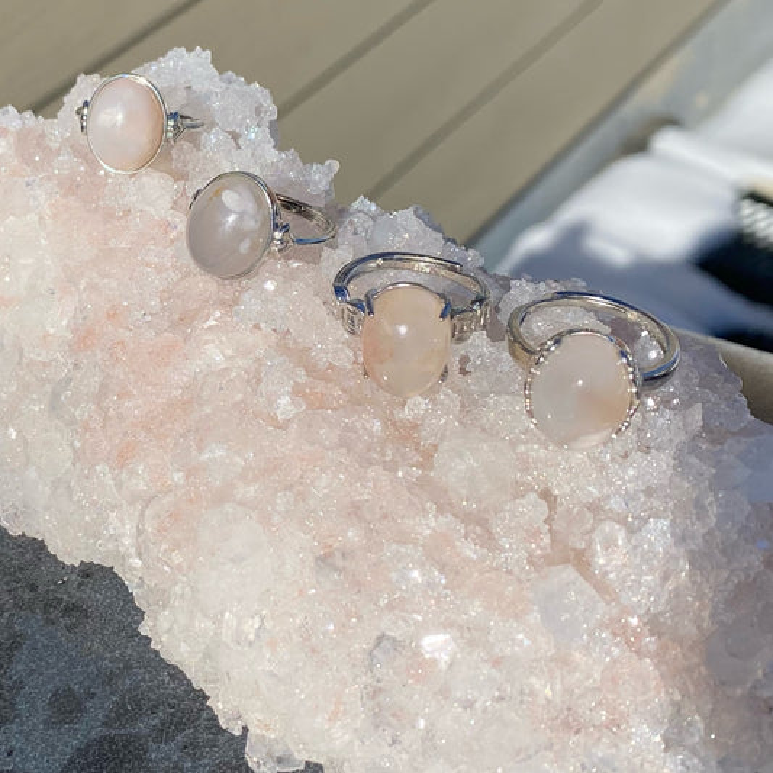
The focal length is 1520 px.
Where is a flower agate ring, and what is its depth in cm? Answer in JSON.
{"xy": [588, 370], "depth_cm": 17.6}
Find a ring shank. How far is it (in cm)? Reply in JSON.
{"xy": [608, 308], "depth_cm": 19.2}
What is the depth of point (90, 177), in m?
0.214
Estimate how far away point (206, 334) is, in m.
0.189
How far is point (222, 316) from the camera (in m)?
0.192
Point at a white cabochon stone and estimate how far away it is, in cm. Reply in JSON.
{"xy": [582, 390], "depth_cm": 17.4}
